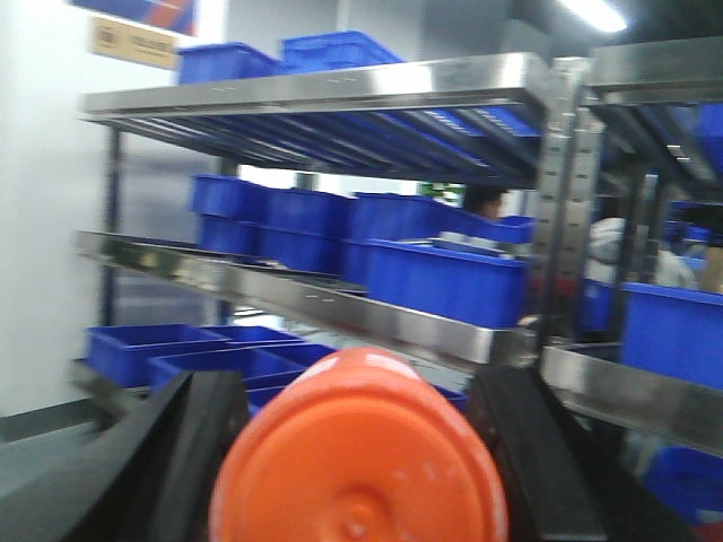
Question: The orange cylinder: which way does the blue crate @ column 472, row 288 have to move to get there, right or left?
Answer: left

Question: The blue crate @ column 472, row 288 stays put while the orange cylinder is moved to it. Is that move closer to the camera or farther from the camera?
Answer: farther

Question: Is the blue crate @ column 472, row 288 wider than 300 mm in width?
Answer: Nope

